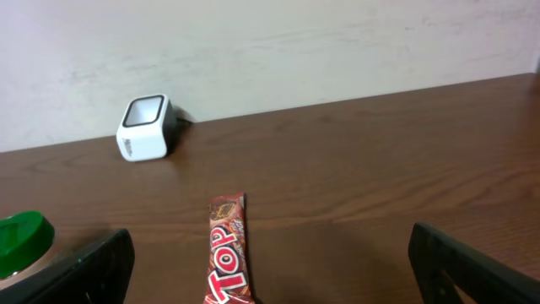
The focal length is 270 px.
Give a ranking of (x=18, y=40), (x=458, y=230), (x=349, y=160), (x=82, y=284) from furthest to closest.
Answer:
(x=18, y=40), (x=349, y=160), (x=458, y=230), (x=82, y=284)

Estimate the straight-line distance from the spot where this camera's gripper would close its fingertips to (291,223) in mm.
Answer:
231

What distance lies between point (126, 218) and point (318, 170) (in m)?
0.275

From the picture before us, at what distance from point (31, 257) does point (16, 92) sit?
523 millimetres

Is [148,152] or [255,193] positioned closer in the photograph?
[255,193]

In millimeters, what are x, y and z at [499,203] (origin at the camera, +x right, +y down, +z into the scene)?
(250, 56, 292)

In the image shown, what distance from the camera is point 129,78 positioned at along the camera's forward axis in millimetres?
567

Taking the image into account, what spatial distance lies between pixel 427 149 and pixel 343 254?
0.222 meters

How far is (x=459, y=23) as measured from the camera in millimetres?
510

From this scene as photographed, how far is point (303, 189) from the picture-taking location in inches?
14.36

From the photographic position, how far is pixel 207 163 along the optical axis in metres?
0.463

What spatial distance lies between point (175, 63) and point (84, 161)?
26.7 centimetres

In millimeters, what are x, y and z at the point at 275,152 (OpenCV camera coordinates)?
(13, 3, 455)

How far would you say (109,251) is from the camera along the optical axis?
0.277ft

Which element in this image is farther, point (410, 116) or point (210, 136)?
point (210, 136)

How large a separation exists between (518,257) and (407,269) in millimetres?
96

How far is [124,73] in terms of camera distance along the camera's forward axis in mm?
562

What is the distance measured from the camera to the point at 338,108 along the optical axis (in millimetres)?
557

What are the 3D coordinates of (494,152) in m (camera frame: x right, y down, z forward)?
(0.305, 0.002, 0.364)

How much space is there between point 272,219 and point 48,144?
0.630 m

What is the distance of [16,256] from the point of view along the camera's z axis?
0.237m

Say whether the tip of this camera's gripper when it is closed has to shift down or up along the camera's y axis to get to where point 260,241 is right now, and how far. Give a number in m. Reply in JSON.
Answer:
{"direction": "down", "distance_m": 0.066}

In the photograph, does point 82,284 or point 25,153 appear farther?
point 25,153

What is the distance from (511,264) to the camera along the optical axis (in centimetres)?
23.4

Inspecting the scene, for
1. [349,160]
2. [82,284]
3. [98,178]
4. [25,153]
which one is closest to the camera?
[82,284]

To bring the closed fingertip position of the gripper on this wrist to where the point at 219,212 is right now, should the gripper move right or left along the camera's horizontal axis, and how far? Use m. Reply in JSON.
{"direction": "left", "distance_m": 0.056}

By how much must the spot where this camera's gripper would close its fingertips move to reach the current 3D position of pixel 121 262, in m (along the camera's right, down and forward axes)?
(-0.049, 0.002, -0.004)
